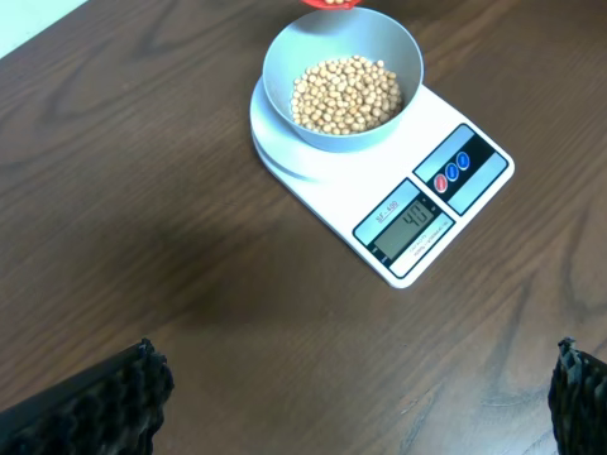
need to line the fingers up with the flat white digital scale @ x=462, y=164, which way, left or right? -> Right
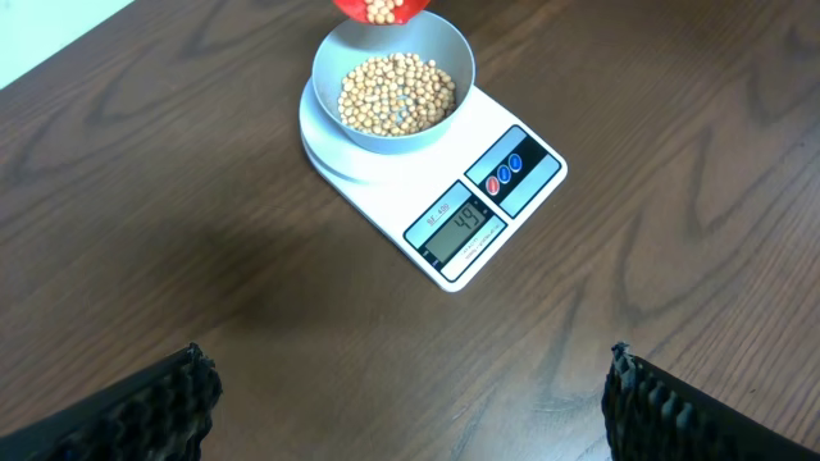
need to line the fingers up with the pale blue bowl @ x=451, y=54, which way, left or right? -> Right
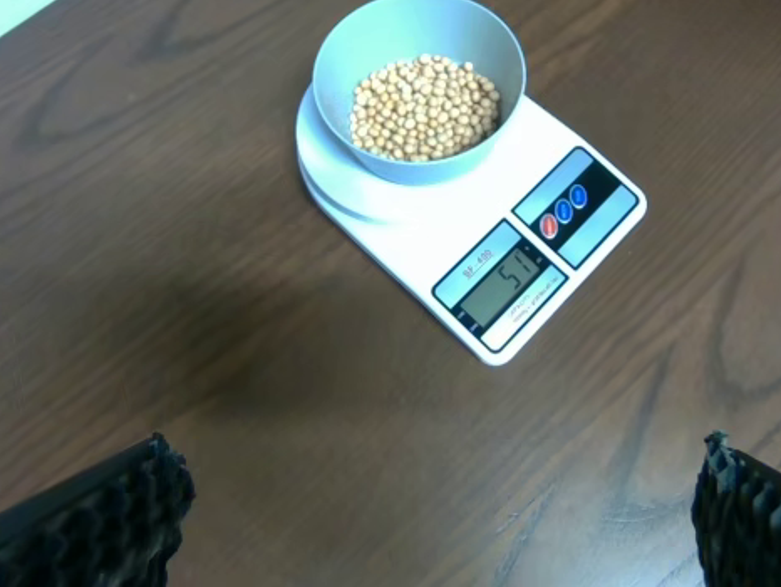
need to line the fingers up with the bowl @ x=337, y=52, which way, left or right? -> Left
